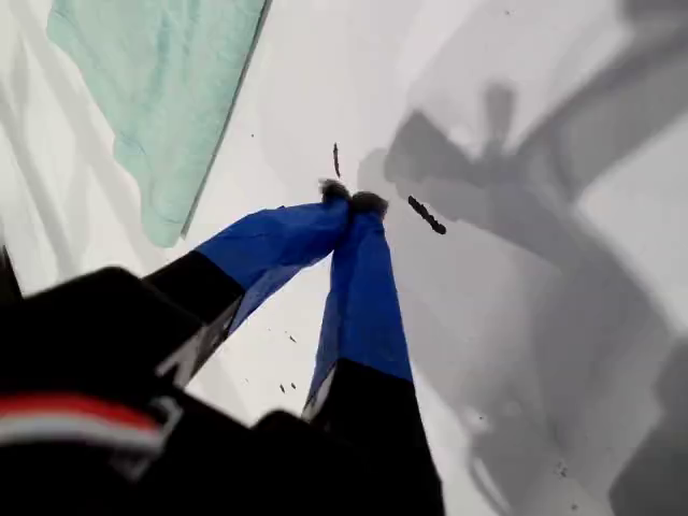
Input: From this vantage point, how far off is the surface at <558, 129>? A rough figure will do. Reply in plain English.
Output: The surface at <558, 129> sits 13 centimeters from the camera.
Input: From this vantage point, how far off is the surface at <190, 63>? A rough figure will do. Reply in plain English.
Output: The surface at <190, 63> sits 21 centimeters from the camera.
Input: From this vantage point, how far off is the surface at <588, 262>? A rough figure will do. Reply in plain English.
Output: The surface at <588, 262> sits 13 centimeters from the camera.
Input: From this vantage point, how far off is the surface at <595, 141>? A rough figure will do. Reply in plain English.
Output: The surface at <595, 141> sits 12 centimeters from the camera.
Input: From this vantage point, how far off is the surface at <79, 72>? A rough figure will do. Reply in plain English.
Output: The surface at <79, 72> sits 32 centimeters from the camera.
